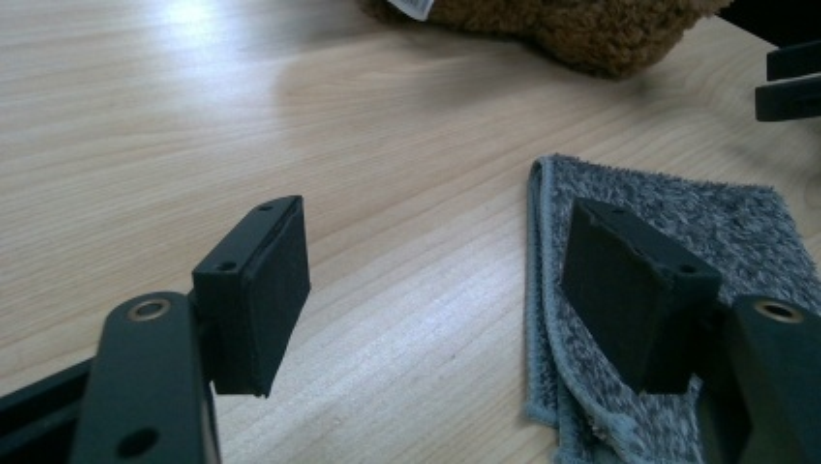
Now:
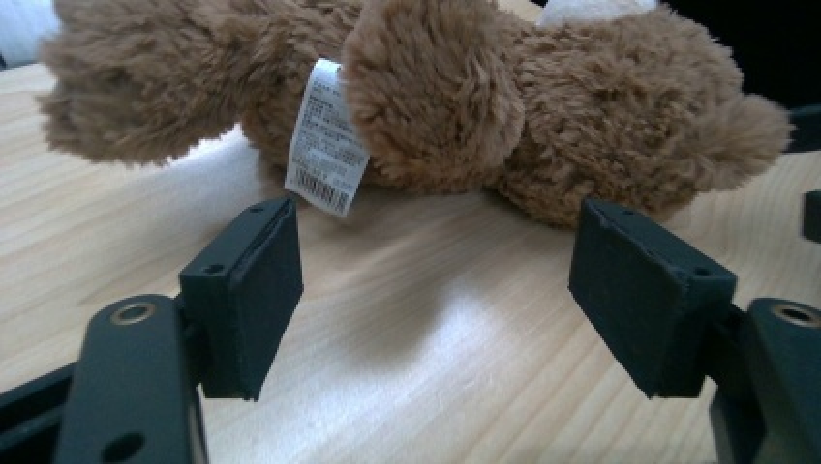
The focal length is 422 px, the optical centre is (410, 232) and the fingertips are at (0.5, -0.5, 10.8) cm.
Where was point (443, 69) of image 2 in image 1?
out of view
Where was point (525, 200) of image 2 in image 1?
[554, 31]
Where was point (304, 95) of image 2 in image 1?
out of view
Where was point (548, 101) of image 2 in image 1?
out of view
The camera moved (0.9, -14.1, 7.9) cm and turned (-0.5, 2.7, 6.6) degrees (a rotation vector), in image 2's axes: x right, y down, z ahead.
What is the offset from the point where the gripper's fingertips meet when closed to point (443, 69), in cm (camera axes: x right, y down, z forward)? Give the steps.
Same point in image 1: out of view, so can't triangulate
Depth by eye ≈ 13.4 cm
Right of the camera = (x − centre x) × depth / focal length = (443 − 410) × 13.4 / 422 = 1.0 cm
Down from the camera = (y − centre y) × depth / focal length = (69 − 232) × 13.4 / 422 = -5.2 cm
Offset = (right, down, depth) − fingertips = (1.0, -5.2, 13.4) − (0.5, -0.5, 10.8) = (0.5, -4.7, 2.6) cm
If I closed now, would that point be between the fingertips? no
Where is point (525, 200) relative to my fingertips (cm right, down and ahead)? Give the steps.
Same point in image 1: (554, 31)
Lens distortion: small
Without the rotation = (554, 31) rotated by (0.5, -2.7, -6.6) degrees = (509, 15)
Shift in y = 15 − 200 = -185 px
Pixels from centre = 15 − 232 = -217 px
Depth = (focal length × move down − pixels from centre × move ahead) / shift = (422 × (-14.1) − (-217) × 7.9) / (-185) = (-5950.2 − (-1714.3)) / (-185) = -4235.9 / (-185) = 22.9 cm
Right of the camera = (x − centre x) × depth / focal length = (525 − 410) × 22.9 / 422 = 6.2 cm
Down from the camera = (y − centre y) × depth / focal length = (200 − 232) × 22.9 / 422 = -1.7 cm
Offset = (right, down, depth) − fingertips = (6.2, -1.7, 22.9) − (0.5, -0.5, 10.8) = (5.7, -1.2, 12.1) cm
If I closed now, would that point be between the fingertips? no
